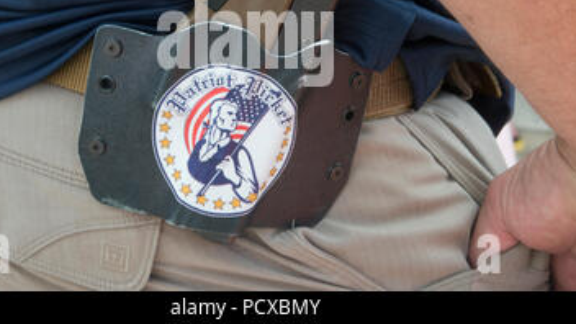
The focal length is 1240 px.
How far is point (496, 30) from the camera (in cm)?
54.0
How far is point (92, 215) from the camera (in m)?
0.606
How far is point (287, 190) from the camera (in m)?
0.611
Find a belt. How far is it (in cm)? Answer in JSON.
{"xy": [377, 105], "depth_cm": 64.0}
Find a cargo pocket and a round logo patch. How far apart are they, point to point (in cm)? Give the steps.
Cargo pocket: pixel (27, 193), depth: about 61.1 cm
Round logo patch: pixel (223, 138), depth: about 59.7 cm
Gap in the image plane: about 10.1 cm
Depth gap = 61.1 - 59.7 = 1.4 cm
Total distance = sqrt(gap in the image plane^2 + depth gap^2) = sqrt(10.1^2 + 1.4^2) = 10.2 cm
